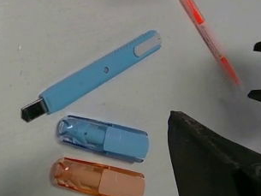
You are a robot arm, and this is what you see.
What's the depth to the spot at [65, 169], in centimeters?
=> 23.8 cm.
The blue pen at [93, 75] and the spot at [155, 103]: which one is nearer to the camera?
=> The blue pen at [93, 75].
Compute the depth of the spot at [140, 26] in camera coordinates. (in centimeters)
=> 30.2 cm.
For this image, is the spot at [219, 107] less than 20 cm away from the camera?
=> No.
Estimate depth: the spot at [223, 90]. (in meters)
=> 0.389 m.
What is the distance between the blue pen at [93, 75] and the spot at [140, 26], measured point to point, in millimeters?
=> 75 mm.
